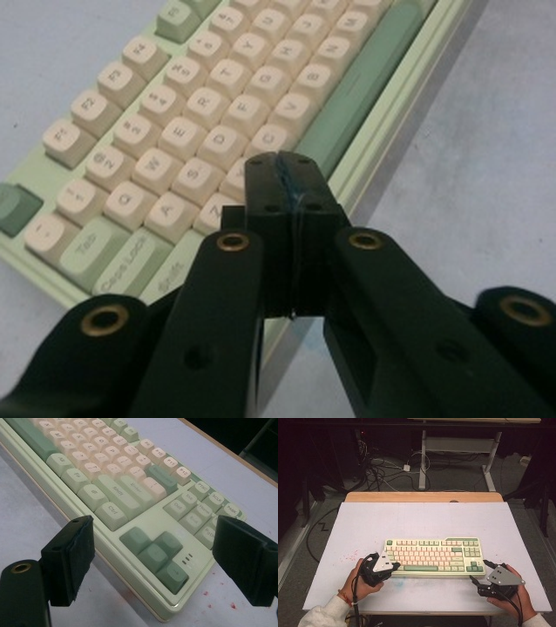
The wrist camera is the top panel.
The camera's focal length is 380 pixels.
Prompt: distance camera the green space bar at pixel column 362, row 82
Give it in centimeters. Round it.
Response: 17 cm

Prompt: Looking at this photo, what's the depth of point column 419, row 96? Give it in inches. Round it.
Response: 8 in

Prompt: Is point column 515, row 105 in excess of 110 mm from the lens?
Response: yes

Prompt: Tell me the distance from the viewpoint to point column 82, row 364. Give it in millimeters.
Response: 52 mm

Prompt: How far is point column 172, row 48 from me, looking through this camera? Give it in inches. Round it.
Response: 8 in

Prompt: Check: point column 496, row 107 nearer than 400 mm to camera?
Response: yes

